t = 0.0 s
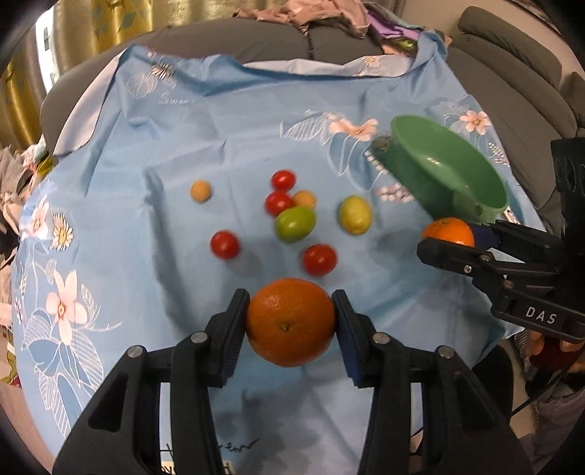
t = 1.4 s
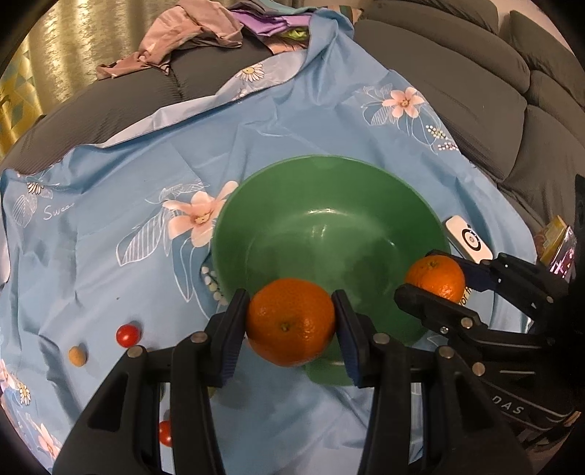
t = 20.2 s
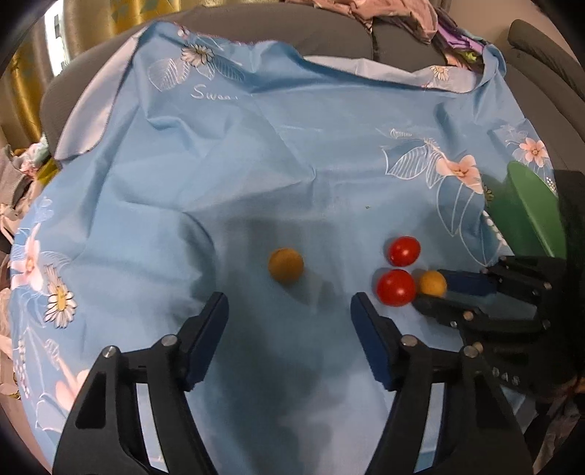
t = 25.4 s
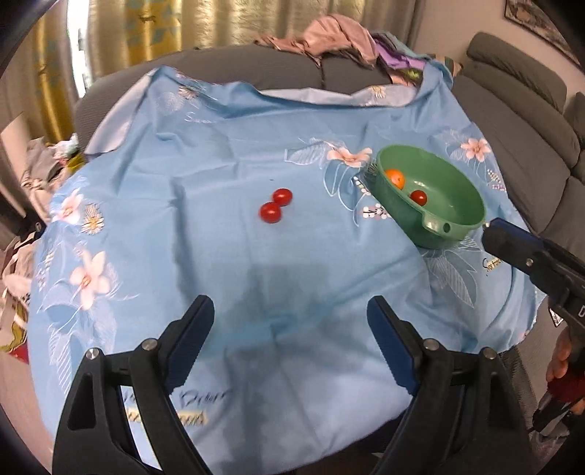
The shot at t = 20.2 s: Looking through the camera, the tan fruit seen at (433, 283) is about 14.4 cm away.
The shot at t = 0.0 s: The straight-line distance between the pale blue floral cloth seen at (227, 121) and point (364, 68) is 46.0 cm.
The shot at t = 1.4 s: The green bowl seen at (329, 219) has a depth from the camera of 26.9 cm.
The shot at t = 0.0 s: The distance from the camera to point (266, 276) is 20.5 cm.
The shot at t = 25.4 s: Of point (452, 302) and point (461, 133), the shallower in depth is point (452, 302).
